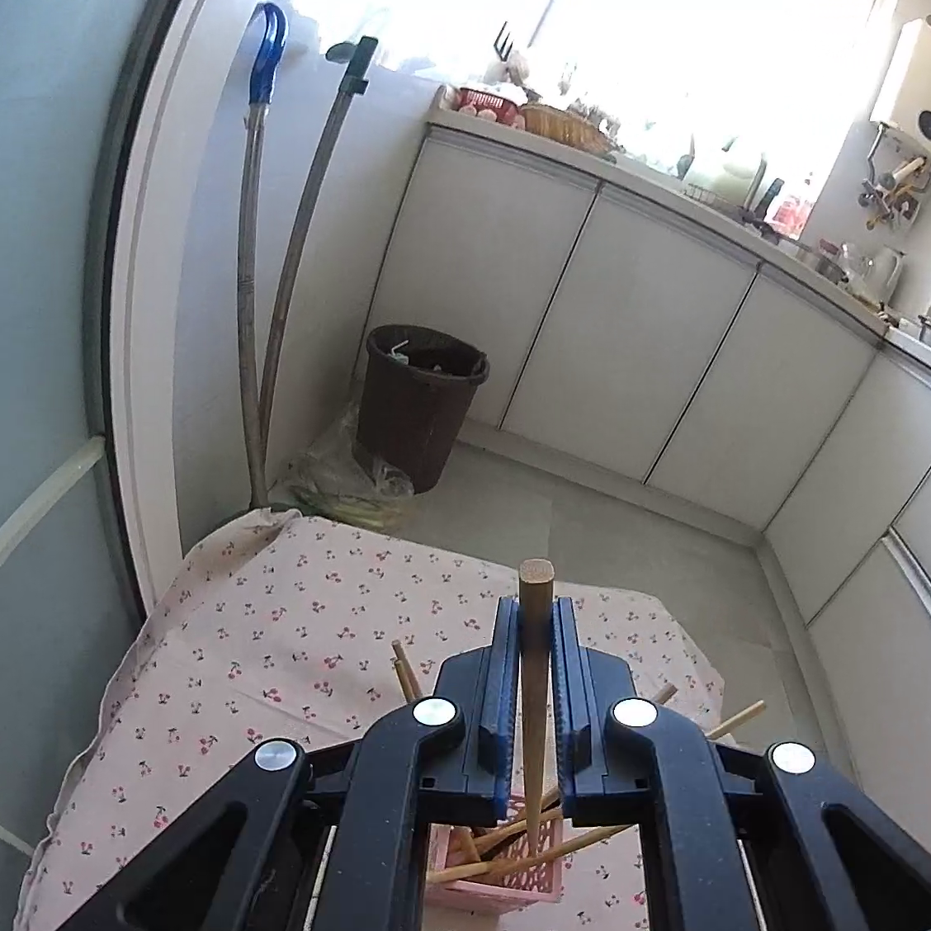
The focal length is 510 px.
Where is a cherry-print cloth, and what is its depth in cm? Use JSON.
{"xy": [274, 630], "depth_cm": 41.4}
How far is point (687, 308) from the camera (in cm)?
106.5
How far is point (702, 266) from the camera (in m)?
1.012
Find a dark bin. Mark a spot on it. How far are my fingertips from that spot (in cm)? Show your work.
Where the fingertips would meet: pixel (537, 622), depth ≈ 13.1 cm
Dark bin: pixel (412, 406), depth ≈ 93.3 cm
Forward = object depth - fingertip depth = 93.3 - 13.1 = 80.2 cm
Right of the fingertips ≈ -23.6 cm
Down from the fingertips ≈ -19.1 cm
Total distance = sqrt(forward^2 + right^2 + down^2) = sqrt(80.2^2 + (-23.6)^2 + (-19.1)^2) = 85.8 cm
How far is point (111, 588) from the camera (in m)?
0.311
